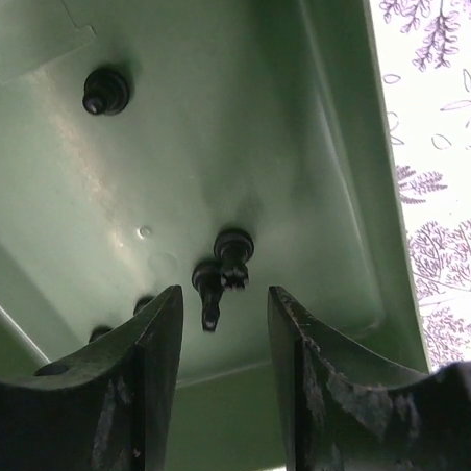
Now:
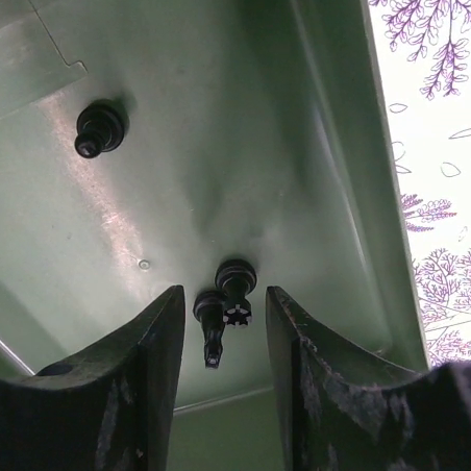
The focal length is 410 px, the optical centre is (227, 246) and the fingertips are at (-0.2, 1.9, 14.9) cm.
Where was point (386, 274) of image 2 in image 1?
[380, 248]
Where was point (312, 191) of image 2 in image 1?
[309, 163]
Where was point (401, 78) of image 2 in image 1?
[395, 49]
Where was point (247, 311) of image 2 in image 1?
[244, 273]
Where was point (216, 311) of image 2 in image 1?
[214, 279]
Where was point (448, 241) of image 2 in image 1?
[440, 214]
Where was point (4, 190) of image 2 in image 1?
[11, 153]
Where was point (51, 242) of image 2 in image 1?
[54, 207]
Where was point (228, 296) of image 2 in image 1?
[226, 262]
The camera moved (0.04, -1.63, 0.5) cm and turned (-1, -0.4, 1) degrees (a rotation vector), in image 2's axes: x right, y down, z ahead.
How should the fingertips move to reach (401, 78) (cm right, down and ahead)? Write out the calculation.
In image 1: (395, 49)
Lens distortion: small
Without the rotation = (395, 49) rotated by (1, 0.4, -1) degrees = (396, 37)
Parallax in y = 37 - 78 = -41 px
Pixels from centre = 37 - 246 = -209 px
Depth = (focal length * move down - pixels from centre * move ahead) / parallax = (410 * (-1.63) - (-209) * 0.5) / (-41) = (-668.3 - (-104.5)) / (-41) = -563.8 / (-41) = 13.8 cm
Right of the camera = (x - centre x) * depth / focal length = (401 - 227) * 13.8 / 410 = 5.9 cm
Down from the camera = (y - centre y) * depth / focal length = (78 - 246) * 13.8 / 410 = -5.7 cm
Offset = (right, down, depth) - fingertips = (5.9, -5.7, 13.8) - (-0.2, 1.9, 14.9) = (6.1, -7.6, -1.1) cm
Would the fingertips close on that exact spot? no
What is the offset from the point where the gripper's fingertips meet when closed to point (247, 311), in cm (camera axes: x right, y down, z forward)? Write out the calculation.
In image 1: (244, 273)
Lens distortion: small
Without the rotation = (244, 273) rotated by (1, 0.4, -1) degrees = (247, 266)
Parallax in y = 266 - 311 = -45 px
Pixels from centre = 266 - 246 = 20 px
Depth = (focal length * move down - pixels from centre * move ahead) / parallax = (410 * (-1.63) - 20 * 0.5) / (-45) = (-668.3 - 10) / (-45) = -678.3 / (-45) = 15.1 cm
Right of the camera = (x - centre x) * depth / focal length = (247 - 227) * 15.1 / 410 = 0.7 cm
Down from the camera = (y - centre y) * depth / focal length = (311 - 246) * 15.1 / 410 = 2.4 cm
Offset = (right, down, depth) - fingertips = (0.7, 2.4, 15.1) - (-0.2, 1.9, 14.9) = (0.9, 0.5, 0.2) cm
Would the fingertips close on that exact spot? yes
